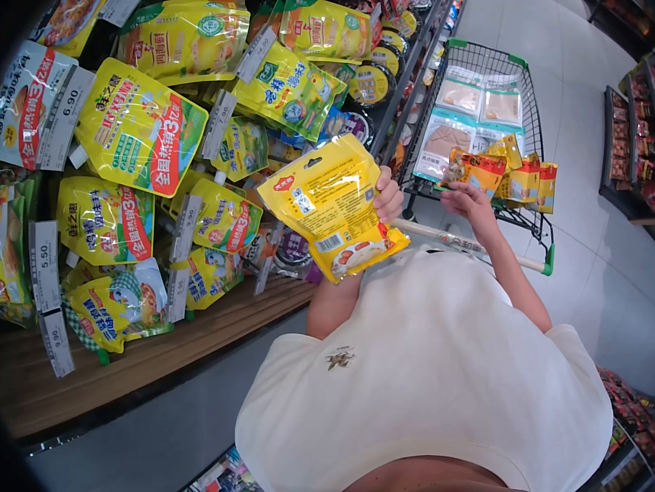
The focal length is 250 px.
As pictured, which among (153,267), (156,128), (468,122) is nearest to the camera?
(156,128)

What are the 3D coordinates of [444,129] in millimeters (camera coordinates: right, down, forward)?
(447, -462, 837)

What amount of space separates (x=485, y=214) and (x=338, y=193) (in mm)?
306

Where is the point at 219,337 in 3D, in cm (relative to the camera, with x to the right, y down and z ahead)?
(-24.0, 19.7, 49.2)

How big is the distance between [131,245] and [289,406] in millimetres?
313

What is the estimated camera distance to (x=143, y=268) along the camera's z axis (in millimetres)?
313

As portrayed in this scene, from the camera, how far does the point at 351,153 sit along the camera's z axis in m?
0.337

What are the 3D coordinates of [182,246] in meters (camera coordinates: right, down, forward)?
(-0.221, -0.001, 0.337)

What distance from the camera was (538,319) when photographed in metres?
0.317

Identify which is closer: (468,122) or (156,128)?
(156,128)

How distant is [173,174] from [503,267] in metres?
0.549

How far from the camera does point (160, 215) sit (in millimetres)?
448

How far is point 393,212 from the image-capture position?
0.383 metres

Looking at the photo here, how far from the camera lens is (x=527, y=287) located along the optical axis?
0.356 meters

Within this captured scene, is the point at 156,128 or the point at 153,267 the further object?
the point at 153,267

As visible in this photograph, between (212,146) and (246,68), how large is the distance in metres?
0.128

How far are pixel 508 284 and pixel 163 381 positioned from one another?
2.111ft

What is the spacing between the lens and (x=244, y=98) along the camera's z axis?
1.151 ft

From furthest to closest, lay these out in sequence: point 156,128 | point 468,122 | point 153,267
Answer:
1. point 468,122
2. point 153,267
3. point 156,128

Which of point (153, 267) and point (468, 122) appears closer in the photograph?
point (153, 267)

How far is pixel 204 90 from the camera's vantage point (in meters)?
0.389

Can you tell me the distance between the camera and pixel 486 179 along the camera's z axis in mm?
671

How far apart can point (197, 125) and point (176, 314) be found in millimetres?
301
